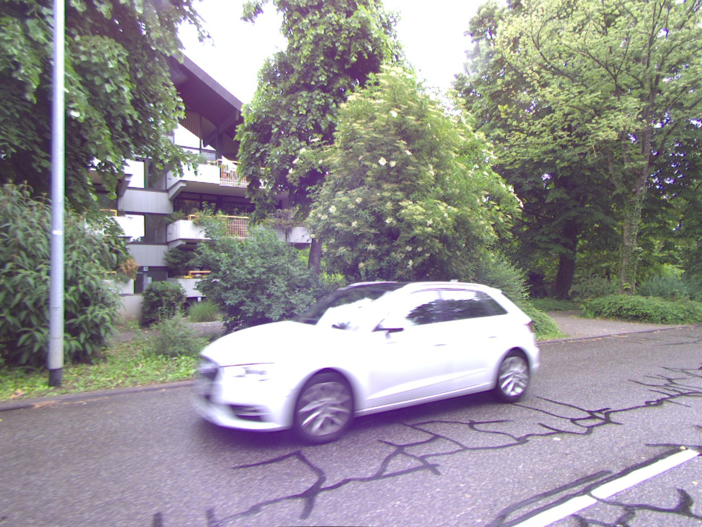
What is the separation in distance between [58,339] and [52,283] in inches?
37.6

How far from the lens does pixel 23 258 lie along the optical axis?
6089 mm

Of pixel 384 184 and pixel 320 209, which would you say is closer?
pixel 384 184

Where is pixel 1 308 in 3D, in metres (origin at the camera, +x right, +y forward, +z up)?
(-4.92, 5.84, -0.60)

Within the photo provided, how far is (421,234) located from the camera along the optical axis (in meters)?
8.15

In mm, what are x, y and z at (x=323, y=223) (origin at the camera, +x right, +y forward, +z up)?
(-591, 9141, 819)

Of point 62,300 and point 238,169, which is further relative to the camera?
point 238,169

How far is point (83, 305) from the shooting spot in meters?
6.70

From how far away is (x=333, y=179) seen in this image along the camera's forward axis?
10.4 metres

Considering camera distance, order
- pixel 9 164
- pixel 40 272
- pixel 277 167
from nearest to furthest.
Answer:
pixel 40 272 < pixel 9 164 < pixel 277 167

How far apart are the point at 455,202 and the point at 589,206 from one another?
12.8m

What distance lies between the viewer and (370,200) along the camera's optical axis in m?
8.61

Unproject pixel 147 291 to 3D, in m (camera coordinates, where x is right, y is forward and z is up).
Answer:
(-5.15, 10.67, -0.68)

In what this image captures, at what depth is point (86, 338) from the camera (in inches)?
266

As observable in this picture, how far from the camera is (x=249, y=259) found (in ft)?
27.5

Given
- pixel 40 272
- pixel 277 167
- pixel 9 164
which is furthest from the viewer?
pixel 277 167

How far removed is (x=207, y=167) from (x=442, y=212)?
53.7ft

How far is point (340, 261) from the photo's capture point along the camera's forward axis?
910cm

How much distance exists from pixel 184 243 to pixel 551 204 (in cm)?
1896

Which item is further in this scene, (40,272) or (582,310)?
(582,310)

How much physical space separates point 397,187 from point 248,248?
134 inches

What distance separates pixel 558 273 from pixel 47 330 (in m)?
23.3

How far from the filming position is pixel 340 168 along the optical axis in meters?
9.74
